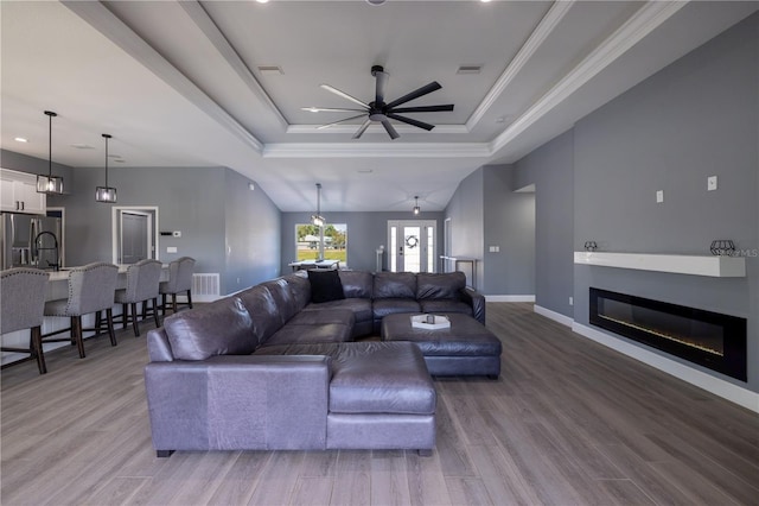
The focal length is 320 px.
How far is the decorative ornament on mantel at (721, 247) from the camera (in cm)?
260.8
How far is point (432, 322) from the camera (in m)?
3.199
